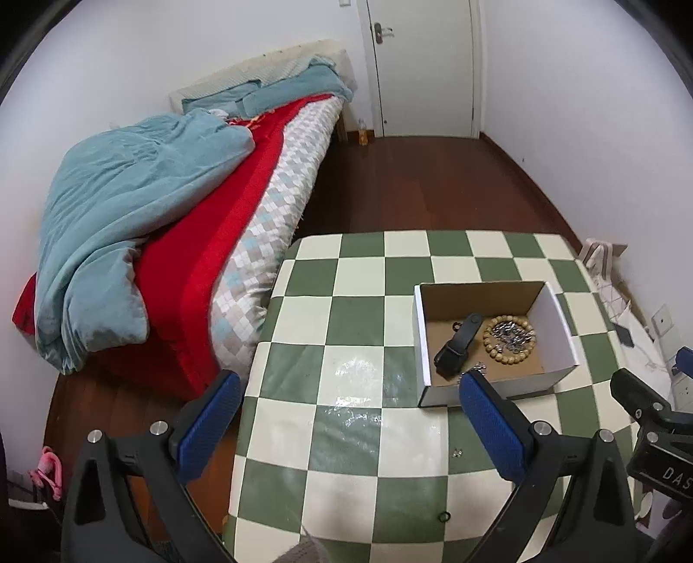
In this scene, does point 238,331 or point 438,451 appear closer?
point 438,451

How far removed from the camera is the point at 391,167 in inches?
59.52

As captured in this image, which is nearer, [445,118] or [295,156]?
[295,156]

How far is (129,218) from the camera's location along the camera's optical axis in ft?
1.256

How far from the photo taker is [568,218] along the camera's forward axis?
914 millimetres

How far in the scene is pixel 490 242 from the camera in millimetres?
404

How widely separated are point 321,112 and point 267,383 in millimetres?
1242

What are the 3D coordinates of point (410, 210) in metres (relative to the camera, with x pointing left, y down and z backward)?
(-0.295, -0.395, -1.195)

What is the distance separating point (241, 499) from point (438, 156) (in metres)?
1.952

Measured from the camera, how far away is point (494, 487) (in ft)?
0.617

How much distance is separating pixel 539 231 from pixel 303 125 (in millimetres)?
1184

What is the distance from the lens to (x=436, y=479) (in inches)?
8.22

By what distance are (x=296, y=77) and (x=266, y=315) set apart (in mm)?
1844

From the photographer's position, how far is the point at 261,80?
143.3 cm

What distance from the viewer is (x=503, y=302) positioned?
29.3 cm

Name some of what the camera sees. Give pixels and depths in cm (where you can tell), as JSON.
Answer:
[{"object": "box", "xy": [558, 320], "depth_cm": 23.0}, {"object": "bed", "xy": [242, 242], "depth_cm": 44.5}, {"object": "small dark ring", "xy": [444, 516]}]

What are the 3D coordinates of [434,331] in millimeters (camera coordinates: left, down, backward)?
(-107, 46, -316)

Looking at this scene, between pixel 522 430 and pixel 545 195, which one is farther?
pixel 545 195
